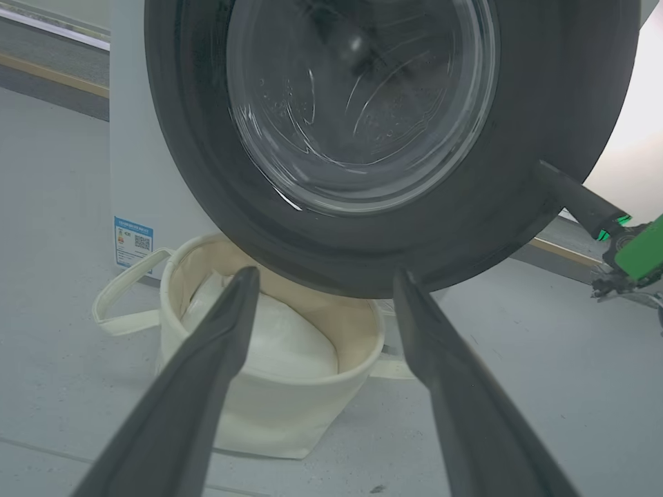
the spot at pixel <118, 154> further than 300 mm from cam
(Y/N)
Y
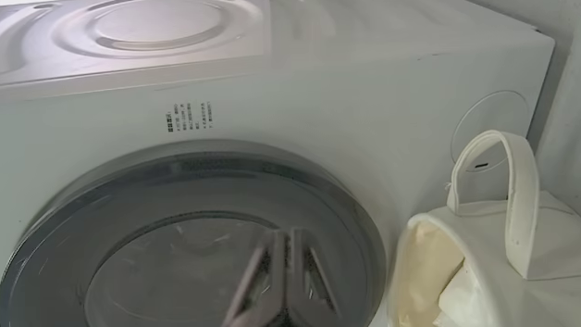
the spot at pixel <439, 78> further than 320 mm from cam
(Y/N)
Y
